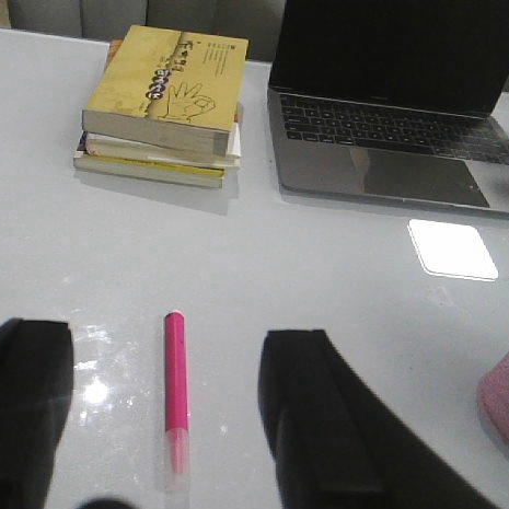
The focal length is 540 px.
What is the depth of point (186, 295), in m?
0.445
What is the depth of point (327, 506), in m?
0.072
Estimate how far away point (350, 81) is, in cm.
69.2
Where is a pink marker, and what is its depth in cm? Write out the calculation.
Location: (176, 366)
Opposite edges: (174, 311), (178, 490)
Span in pixels = √((178 − 174)² + (490 − 311)²) = 179 px
Physical span ≈ 12.4 cm
Depth = focal length × physical span / span in pixels = 540 × 12.4 / 179 = 37.4 cm
